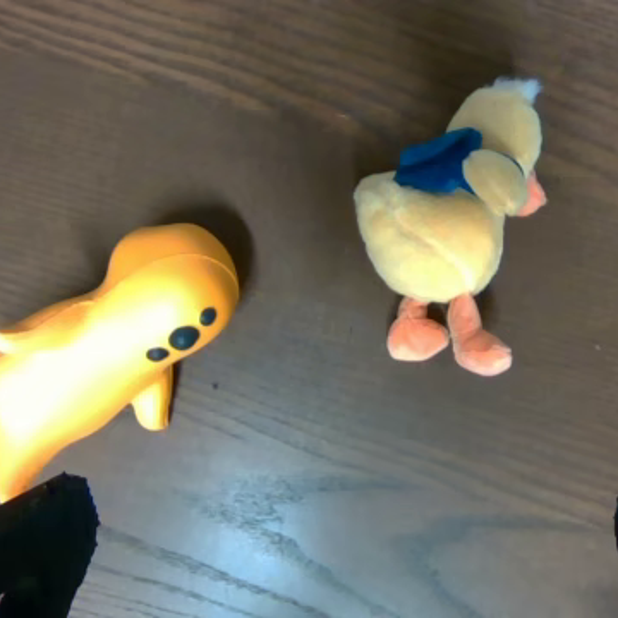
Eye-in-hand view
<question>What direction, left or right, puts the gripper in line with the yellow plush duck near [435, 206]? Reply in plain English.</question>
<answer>From the hand's current position, the yellow plush duck near [435, 206] is to the right.</answer>
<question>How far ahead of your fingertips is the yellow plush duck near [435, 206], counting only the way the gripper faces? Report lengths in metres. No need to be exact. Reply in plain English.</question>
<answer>The remaining forward travel before the fingers are even with the yellow plush duck near [435, 206] is 0.18 m.</answer>
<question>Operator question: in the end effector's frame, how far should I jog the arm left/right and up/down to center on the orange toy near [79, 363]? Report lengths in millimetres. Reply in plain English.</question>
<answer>To center the orange toy near [79, 363] on the tool axis, the gripper moves 118 mm left and 56 mm down.</answer>
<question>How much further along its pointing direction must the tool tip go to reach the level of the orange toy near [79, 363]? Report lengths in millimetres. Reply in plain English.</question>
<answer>Depth-wise, along the approach, the orange toy near [79, 363] lies in front of the fingers by 138 mm.</answer>
